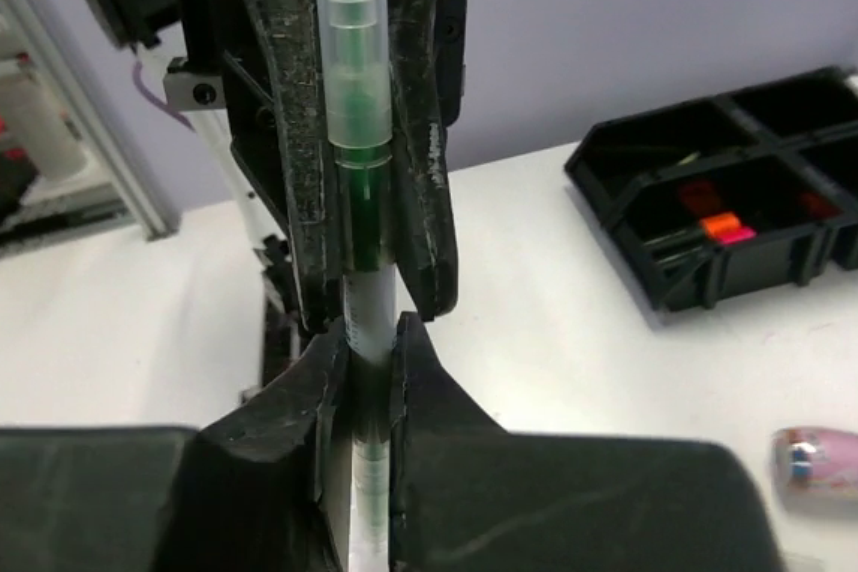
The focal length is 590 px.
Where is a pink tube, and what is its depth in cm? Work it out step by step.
Pixel: (825, 463)
Endpoints: (820, 427), (820, 496)
Apparent size = 496 - 427 = 69 px
Physical size: about 4.5 cm
Depth = focal length * physical size / apparent size = 590 * 4.5 / 69 = 38.5 cm
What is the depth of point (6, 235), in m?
0.963
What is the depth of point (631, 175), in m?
0.716
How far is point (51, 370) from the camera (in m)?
0.677
